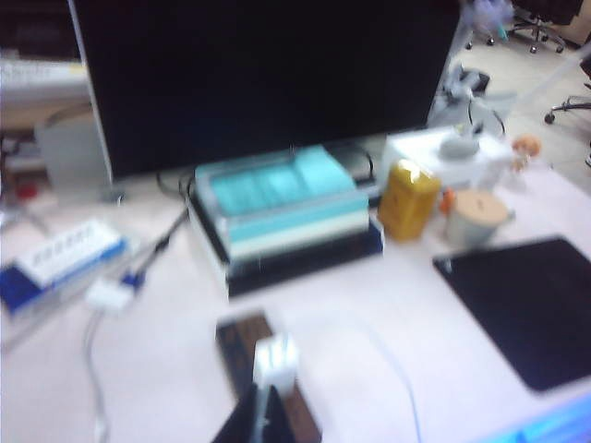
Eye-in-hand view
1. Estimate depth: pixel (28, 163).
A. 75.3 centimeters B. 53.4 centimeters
A
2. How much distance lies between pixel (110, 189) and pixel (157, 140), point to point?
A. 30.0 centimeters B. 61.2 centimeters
A
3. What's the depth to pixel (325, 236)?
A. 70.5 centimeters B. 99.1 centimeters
A
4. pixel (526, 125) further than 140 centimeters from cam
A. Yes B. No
A
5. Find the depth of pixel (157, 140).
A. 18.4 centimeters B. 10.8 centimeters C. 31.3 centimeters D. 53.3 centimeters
D
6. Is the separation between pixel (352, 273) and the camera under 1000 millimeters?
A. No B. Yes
B
